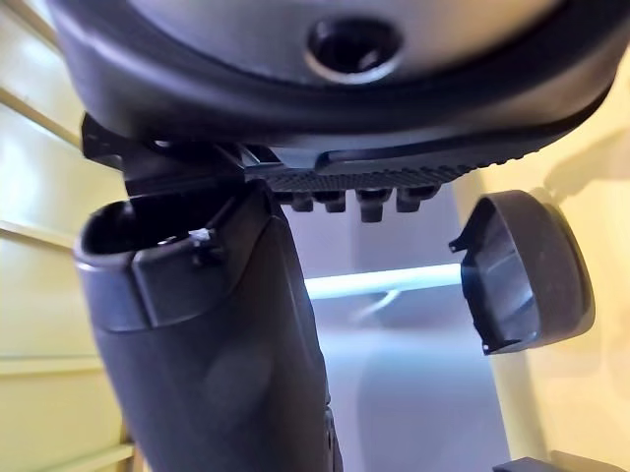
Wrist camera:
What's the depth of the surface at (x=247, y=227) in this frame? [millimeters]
Around 62 millimetres
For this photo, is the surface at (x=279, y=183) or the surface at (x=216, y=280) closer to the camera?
The surface at (x=216, y=280)
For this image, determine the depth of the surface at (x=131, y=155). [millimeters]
Around 60 millimetres
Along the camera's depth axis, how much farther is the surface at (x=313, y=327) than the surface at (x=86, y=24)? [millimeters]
Around 53 millimetres
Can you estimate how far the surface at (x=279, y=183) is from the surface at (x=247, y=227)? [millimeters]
Around 28 millimetres
